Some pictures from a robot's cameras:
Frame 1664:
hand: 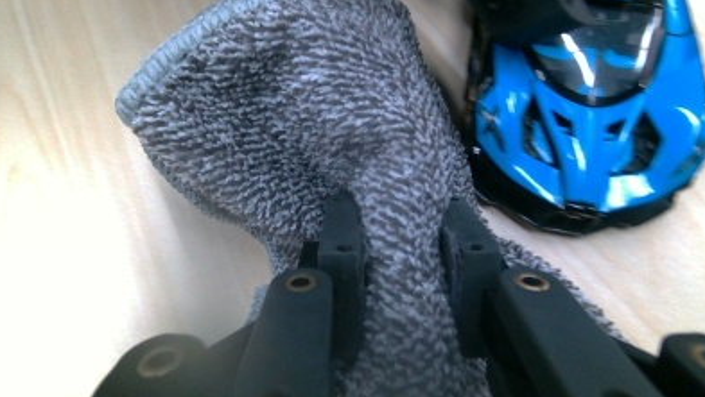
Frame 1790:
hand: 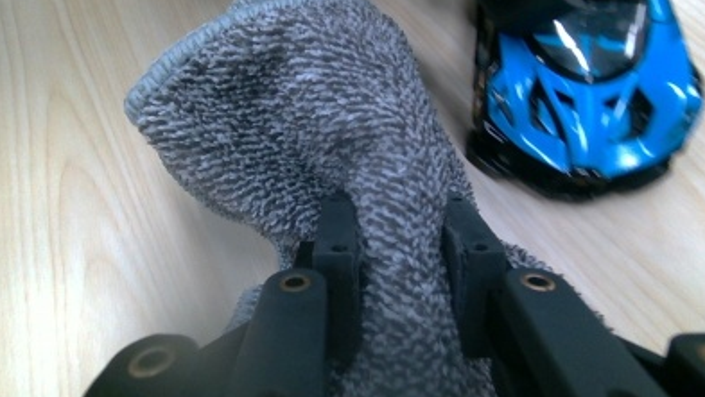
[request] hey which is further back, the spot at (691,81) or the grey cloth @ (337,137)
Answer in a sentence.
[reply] My answer is the spot at (691,81).
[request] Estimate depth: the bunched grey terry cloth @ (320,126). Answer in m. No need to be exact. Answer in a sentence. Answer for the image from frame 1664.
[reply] It's 0.09 m away.
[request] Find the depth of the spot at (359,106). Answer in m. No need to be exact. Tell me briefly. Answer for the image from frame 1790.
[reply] 0.09 m from the camera.
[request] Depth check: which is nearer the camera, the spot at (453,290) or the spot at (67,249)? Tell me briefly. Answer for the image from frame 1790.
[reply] Should be the spot at (453,290).
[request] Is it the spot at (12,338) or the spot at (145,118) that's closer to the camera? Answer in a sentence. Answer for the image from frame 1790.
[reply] The spot at (145,118) is in front.
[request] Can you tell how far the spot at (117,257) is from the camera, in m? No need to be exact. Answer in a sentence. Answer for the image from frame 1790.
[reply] The camera is 0.13 m from the spot at (117,257).
